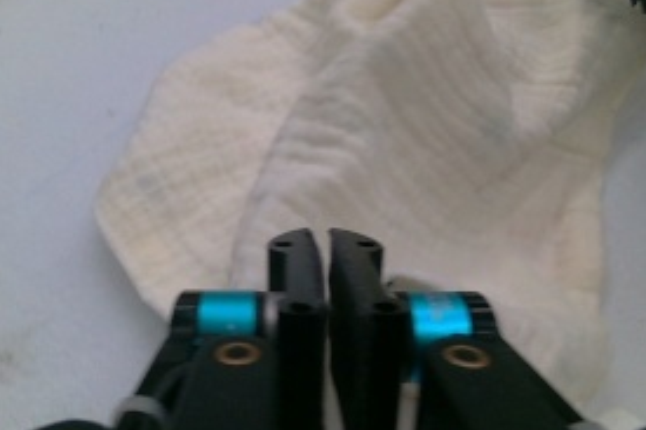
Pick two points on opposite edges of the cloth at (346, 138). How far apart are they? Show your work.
Real size ≈ 18.4 cm
Endpoints: (152, 97), (601, 192)
Size in pixels = √((601 − 152)² + (192 − 97)²) = 459 px
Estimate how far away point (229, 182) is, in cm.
19.7
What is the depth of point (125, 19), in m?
0.277
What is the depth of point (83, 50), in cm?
26.3
